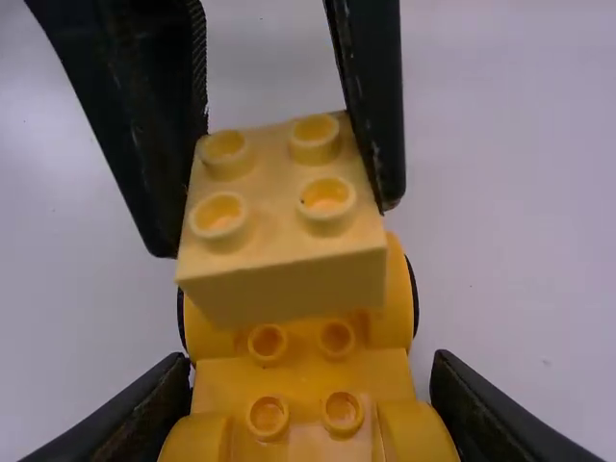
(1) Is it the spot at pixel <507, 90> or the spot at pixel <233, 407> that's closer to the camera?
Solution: The spot at pixel <233, 407>.
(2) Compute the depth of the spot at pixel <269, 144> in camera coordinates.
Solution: 7cm.
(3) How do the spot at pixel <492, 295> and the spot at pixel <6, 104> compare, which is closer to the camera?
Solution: The spot at pixel <492, 295>.
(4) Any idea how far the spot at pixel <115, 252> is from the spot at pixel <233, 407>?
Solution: 8cm.
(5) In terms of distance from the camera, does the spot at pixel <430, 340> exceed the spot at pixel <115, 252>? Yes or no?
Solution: No.
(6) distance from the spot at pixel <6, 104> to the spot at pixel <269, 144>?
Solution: 21cm.
